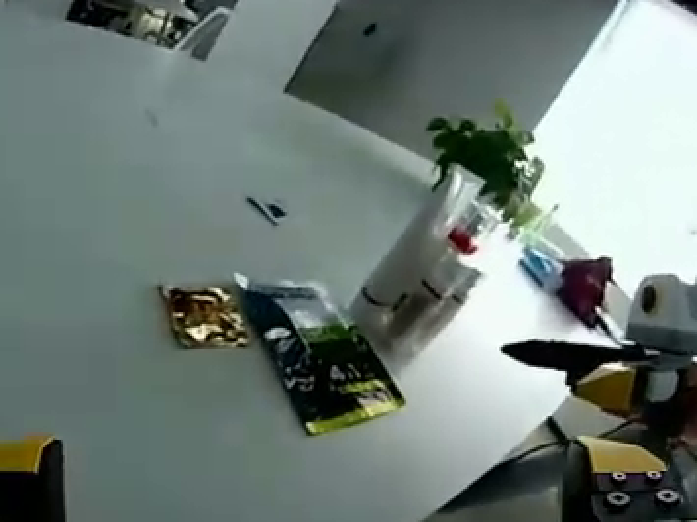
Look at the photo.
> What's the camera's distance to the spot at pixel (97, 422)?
0.187 m
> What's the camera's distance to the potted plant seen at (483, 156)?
1.075 m
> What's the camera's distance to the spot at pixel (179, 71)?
0.841 m
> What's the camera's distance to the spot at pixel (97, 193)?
0.340 m
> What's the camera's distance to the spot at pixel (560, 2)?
2.262 m
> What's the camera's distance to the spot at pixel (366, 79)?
3.293 m
